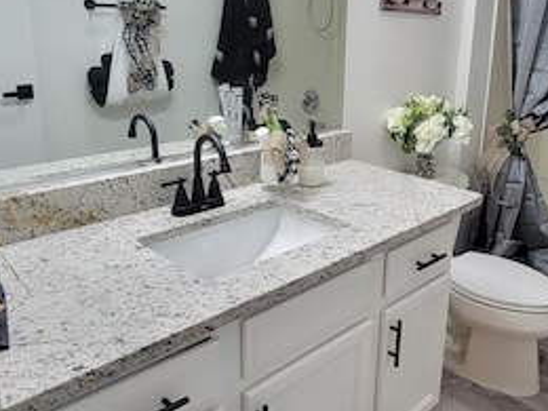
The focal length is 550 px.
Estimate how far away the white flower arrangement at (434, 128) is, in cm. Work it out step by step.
Endpoints: (384, 125), (473, 125)
Real size ~ 34.1 cm
Size in pixels = 473 - 384 = 89 px
Depth = focal length * real size / size in pixels = 550 * 34.1 / 89 = 210.7 cm
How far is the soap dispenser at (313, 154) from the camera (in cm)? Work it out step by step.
Endpoints: (312, 120), (311, 187)
Real size ~ 20.3 cm
Size in pixels = sqrt((312 - 311)**2 + (187 - 120)**2) = 67 px
Depth = focal length * real size / size in pixels = 550 * 20.3 / 67 = 166.6 cm
